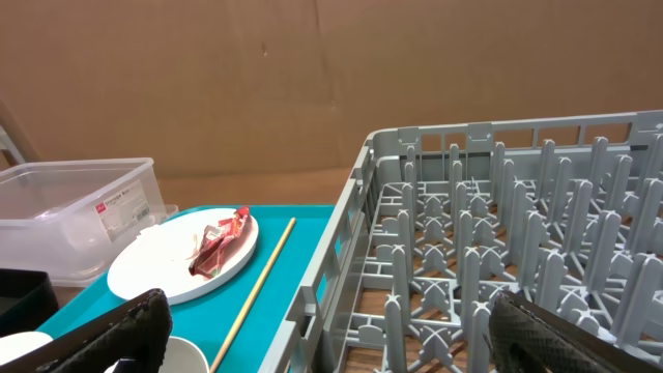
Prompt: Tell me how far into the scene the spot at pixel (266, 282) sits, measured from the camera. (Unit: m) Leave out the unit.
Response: 0.378

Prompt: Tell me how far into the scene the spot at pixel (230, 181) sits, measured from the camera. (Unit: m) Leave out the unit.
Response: 0.665

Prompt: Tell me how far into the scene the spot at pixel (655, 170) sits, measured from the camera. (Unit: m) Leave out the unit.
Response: 0.387

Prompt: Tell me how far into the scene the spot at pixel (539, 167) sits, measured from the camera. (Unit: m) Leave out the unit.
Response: 0.426

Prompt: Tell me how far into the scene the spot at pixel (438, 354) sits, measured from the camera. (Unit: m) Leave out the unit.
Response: 0.255

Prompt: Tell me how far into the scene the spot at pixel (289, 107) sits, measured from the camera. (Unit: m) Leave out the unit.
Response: 0.610

